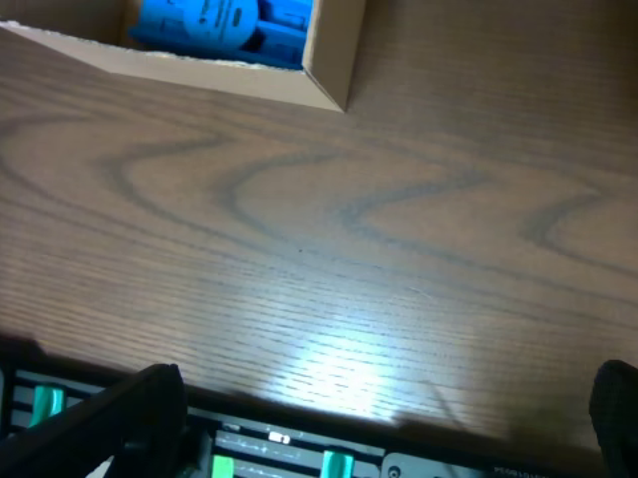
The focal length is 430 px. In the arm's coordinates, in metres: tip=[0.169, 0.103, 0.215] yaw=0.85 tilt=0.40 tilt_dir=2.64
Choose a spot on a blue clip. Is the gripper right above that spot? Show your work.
Blue clip: pixel (242, 31)
Where the gripper would land: (413, 273)
Gap right in the picture: about -0.117 m
Gap up in the picture: about 0.168 m
Picture right, in the arm's axes = (cos(yaw), sin(yaw)) = (cos(0.85), sin(0.85)) = (0.660, 0.751)
Picture up, in the arm's axes = (-sin(yaw), cos(yaw)) = (-0.751, 0.660)
Move = gap right * picture right + gap up * picture up = -0.117 * (0.660, 0.751) + 0.168 * (-0.751, 0.660) = (-0.203, 0.023) m
New position = tip + move = (0.169, 0.103) + (-0.203, 0.023) = (-0.034, 0.126) m
Length of the move = sqrt((-0.203)^2 + 0.023^2) = 0.204 m
Lined up (within 0.02 m)? 0.204 >= 0.02, so no
